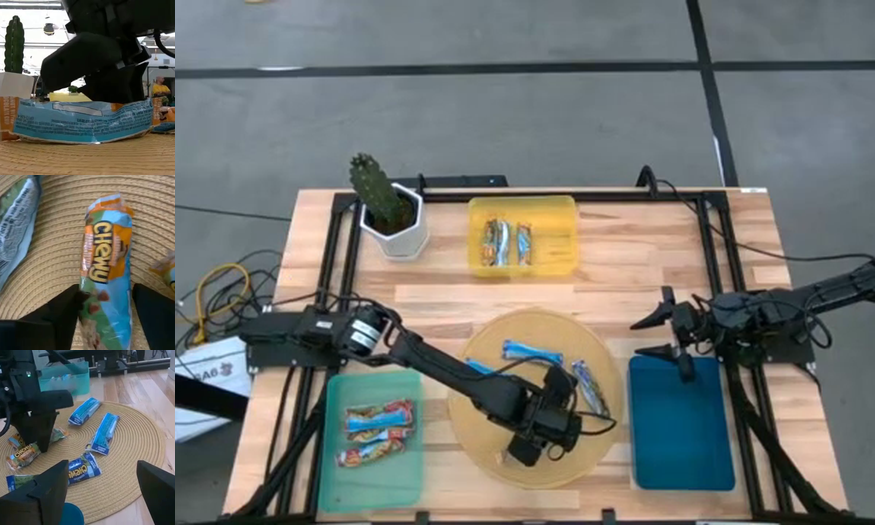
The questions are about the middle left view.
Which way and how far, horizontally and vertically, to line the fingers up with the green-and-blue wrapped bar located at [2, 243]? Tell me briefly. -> Approximately 0.079 metres left and 0.030 metres up.
